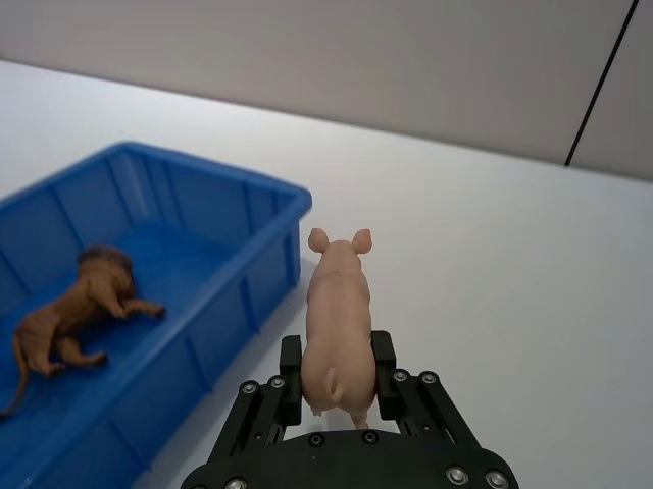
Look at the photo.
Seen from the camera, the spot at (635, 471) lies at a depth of 0.20 m.
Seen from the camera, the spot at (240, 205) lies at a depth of 0.29 m.
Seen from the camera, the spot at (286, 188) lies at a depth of 0.26 m.
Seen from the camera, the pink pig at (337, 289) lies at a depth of 0.18 m.
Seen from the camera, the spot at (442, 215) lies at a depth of 0.36 m.
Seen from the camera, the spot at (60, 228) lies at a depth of 0.29 m.
